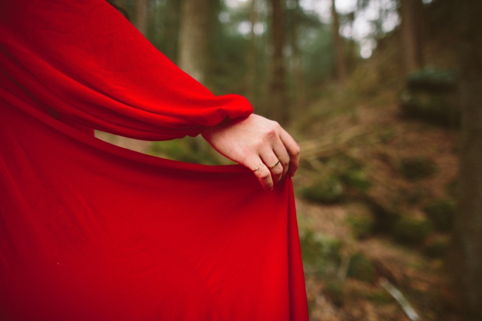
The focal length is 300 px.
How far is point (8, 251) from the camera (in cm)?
79.8
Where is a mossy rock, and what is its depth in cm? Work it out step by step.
Location: (432, 97)
Endpoints: (407, 81), (459, 115)
Size in pixels = √((459 − 407)² + (115 − 81)²) = 62 px
Physical size ≈ 75.0 cm
Depth = focal length × physical size / size in pixels = 300 × 75.0 / 62 = 362.9 cm
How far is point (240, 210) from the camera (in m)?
0.984
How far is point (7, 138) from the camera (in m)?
0.837
